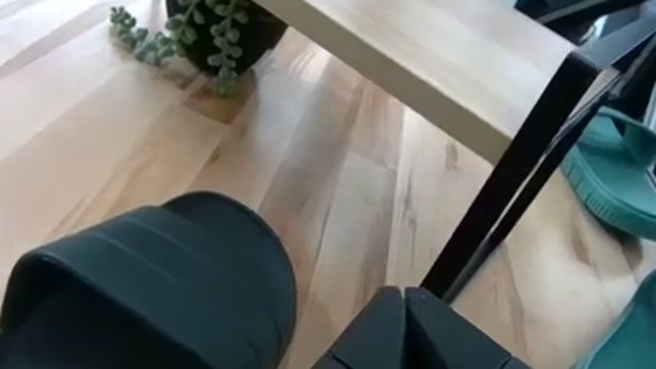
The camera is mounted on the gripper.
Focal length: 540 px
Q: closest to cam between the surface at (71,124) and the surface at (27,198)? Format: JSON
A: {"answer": "surface at (27,198)"}
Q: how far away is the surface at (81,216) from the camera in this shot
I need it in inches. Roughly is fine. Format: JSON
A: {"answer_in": 11}
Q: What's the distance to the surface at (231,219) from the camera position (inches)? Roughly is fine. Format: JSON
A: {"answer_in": 11}
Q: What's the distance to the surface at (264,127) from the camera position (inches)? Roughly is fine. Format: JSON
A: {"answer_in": 16}
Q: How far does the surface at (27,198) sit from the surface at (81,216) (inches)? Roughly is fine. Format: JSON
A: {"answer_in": 1}
